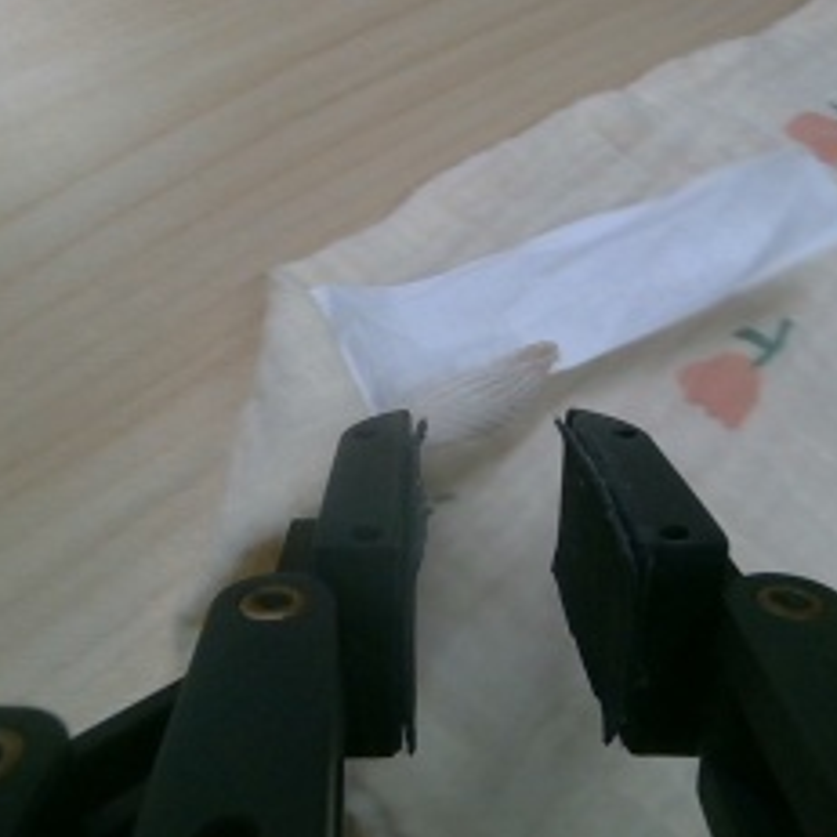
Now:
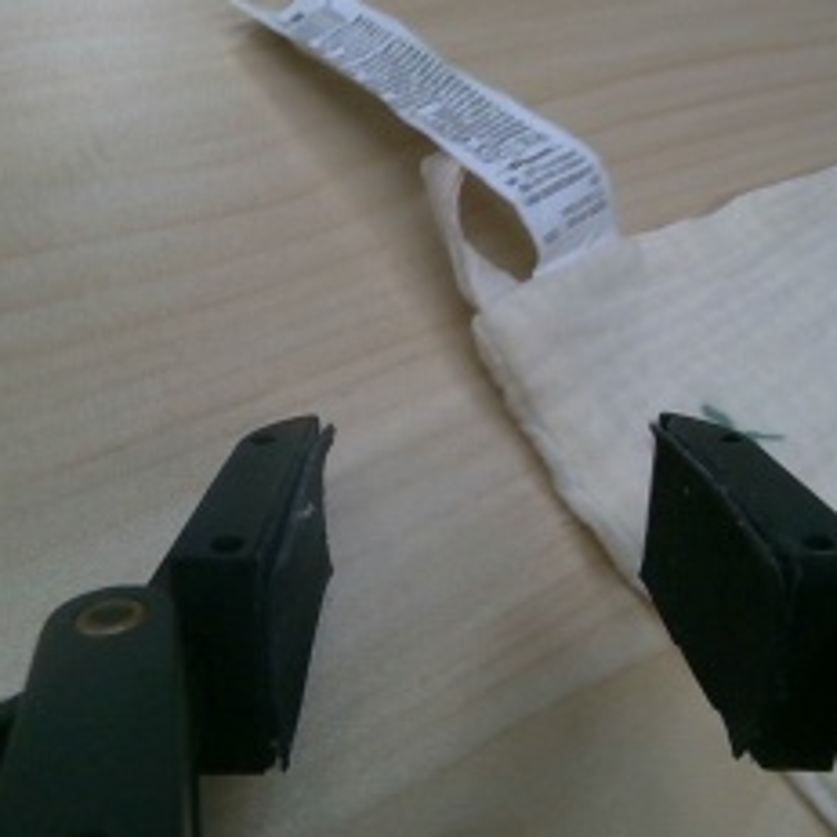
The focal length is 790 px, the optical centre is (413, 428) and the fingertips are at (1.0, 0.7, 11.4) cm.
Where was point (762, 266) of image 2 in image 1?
[446, 273]
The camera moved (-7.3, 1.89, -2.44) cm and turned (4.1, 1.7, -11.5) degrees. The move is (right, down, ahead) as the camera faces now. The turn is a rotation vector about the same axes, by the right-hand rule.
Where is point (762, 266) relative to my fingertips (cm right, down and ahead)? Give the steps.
Match in image 1: (446, 273)
Lens distortion: small
With the camera's turn undone = (446, 273) rotated by (-4.1, -1.7, 11.5) degrees = (447, 338)
Shift in x = 447 - 762 = -315 px
Pixels from centre = 447 - 413 = 34 px
Depth = (focal length * move right - pixels from centre * move ahead) / shift = (790 * (-7.3) - 34 * (-2.44)) / (-315) = (-5767 - (-82.96)) / (-315) = -5684.04 / (-315) = 18.0 cm
Right of the camera = (x - centre x) * depth / focal length = (762 - 413) * 18.0 / 790 = 8.0 cm
Down from the camera = (y - centre y) * depth / focal length = (266 - 428) * 18.0 / 790 = -3.7 cm
Offset = (right, down, depth) - fingertips = (8.0, -3.7, 18.0) - (1.0, 0.7, 11.4) = (7.0, -4.4, 6.6) cm
Would the fingertips close on that exact spot? no
